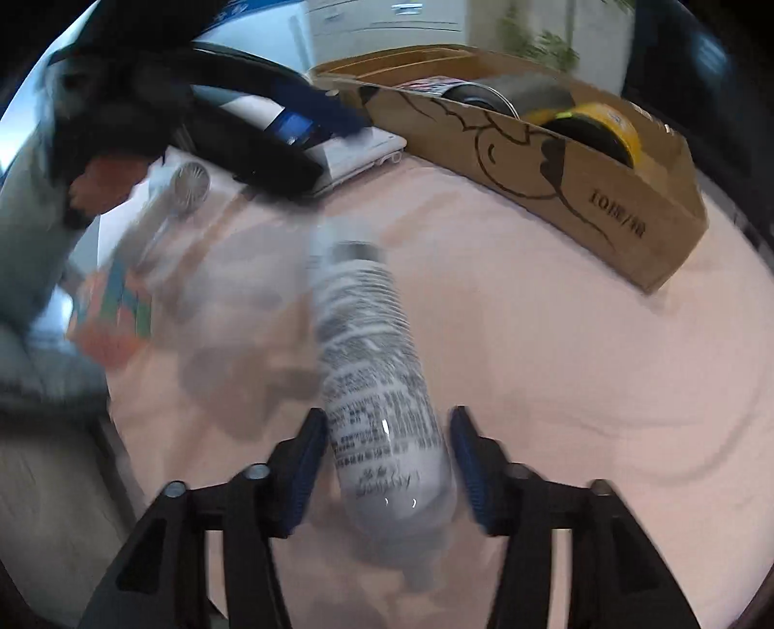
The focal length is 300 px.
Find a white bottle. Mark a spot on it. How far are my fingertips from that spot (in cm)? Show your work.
Where the fingertips would meet: at (389, 416), depth: about 12.9 cm
White bottle: at (396, 479), depth: about 9.5 cm
Forward = object depth - fingertip depth = 9.5 - 12.9 = -3.4 cm
Right of the fingertips: about 0.2 cm
Down from the fingertips: about 1.3 cm
Straight-line distance = sqrt(forward^2 + right^2 + down^2) = sqrt((-3.4)^2 + 0.2^2 + 1.3^2) = 3.6 cm
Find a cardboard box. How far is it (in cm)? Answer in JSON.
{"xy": [622, 210], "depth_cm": 14.8}
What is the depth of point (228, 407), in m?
0.161
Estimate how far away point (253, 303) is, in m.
0.197
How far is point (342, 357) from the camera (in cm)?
11.9
